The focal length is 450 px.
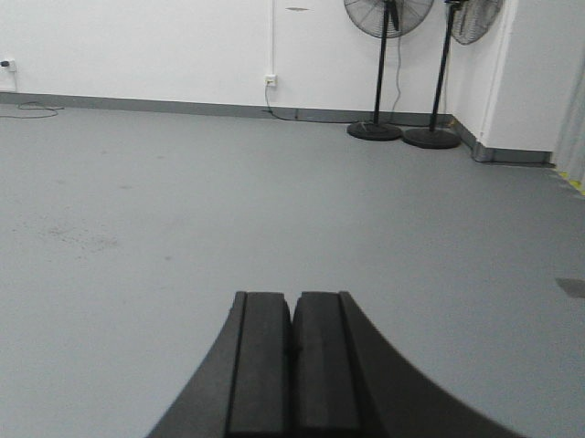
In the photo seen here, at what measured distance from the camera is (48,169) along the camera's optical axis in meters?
2.49

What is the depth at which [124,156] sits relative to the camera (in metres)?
2.69

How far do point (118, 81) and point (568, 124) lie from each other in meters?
3.03

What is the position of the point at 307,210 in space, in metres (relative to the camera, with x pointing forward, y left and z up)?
(2.149, -0.074, -0.030)

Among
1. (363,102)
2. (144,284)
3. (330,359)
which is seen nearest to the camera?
(330,359)

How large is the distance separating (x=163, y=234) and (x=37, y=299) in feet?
1.77

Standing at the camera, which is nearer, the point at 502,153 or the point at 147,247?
the point at 147,247

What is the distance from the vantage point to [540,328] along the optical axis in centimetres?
144.0

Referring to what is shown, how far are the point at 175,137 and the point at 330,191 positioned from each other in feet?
4.11

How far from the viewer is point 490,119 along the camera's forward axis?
8.780ft

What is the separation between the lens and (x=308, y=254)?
5.936 feet

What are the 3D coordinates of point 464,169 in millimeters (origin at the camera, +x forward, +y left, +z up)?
(2668, -1015, 205)

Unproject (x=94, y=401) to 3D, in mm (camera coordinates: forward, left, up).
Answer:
(1170, 506, -507)

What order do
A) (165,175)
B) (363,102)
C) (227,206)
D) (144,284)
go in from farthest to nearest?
(363,102) → (165,175) → (227,206) → (144,284)

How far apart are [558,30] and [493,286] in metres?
1.61

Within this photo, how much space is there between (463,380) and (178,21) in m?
2.96

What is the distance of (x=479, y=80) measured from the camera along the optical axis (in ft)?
9.38

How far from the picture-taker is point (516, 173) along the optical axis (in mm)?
2619

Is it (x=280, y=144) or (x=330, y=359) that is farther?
(x=280, y=144)

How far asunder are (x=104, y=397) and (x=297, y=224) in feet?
3.52

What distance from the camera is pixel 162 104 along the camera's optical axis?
349.9 centimetres

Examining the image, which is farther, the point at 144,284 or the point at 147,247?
the point at 147,247

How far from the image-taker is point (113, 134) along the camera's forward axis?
3032 mm
